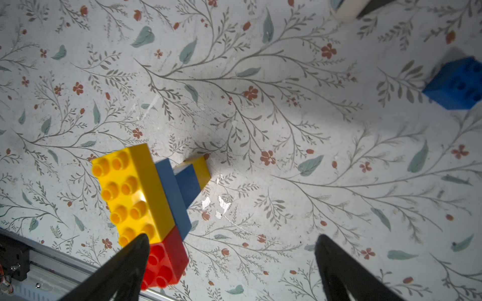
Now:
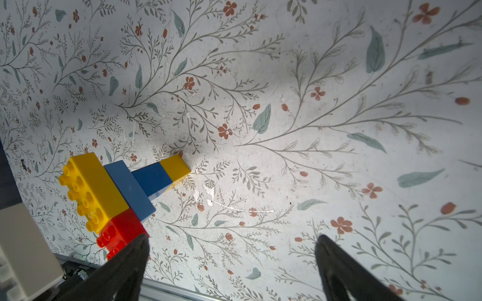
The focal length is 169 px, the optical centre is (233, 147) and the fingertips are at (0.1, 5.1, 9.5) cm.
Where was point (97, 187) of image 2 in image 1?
[150, 196]
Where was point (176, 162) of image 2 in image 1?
[202, 166]
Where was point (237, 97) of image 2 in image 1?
[296, 134]
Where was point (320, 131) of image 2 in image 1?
[353, 196]
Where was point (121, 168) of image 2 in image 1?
[168, 170]
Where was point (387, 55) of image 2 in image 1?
[425, 165]
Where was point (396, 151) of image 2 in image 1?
[396, 232]
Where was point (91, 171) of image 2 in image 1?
[146, 172]
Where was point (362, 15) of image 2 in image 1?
[425, 128]
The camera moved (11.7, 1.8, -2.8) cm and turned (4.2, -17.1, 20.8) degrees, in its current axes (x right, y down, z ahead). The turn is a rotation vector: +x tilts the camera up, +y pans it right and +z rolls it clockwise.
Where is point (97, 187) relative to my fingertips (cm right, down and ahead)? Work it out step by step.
Match in image 1: (150, 196)
Lens distortion: small
With the camera's turn undone = (150, 196) rotated by (-4.2, 17.1, -20.8) degrees = (227, 222)
Parallax in x = 227 − 97 = 130 px
Pixels from centre = 227 − 233 = -6 px
Depth = (focal length × move right − pixels from centre × move ahead) / parallax = (169 × 11.7 − (-6) × (-2.8)) / 130 = (1977.3 − 16.8) / 130 = 1960.5 / 130 = 15.1 cm
Right of the camera ≈ -12.2 cm
Down from the camera ≈ 3.4 cm
From the fingertips = (right, down, depth) − fingertips = (-12.2, 3.4, 15.1) − (0.1, 5.1, 9.5) = (-12.3, -1.7, 5.6) cm
Between the fingers? no
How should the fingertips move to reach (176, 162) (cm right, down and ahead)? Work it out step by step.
Match in image 1: (202, 166)
Lens distortion: small
With the camera's turn undone = (202, 166) rotated by (-4.2, 17.1, -20.8) degrees = (263, 179)
Parallax in x = 263 − 176 = 87 px
Pixels from centre = 263 − 233 = 30 px
Depth = (focal length × move right − pixels from centre × move ahead) / parallax = (169 × 11.7 − 30 × (-2.8)) / 87 = (1977.3 − (-84)) / 87 = 2061.3 / 87 = 23.7 cm
Right of the camera = (x − centre x) × depth / focal length = (176 − 233) × 23.7 / 169 = -8.0 cm
Down from the camera = (y − centre y) × depth / focal length = (162 − 147) × 23.7 / 169 = 2.1 cm
From the fingertips = (right, down, depth) − fingertips = (-8.0, 2.1, 23.7) − (0.1, 5.1, 9.5) = (-8.1, -3.0, 14.2) cm
Between the fingers? no
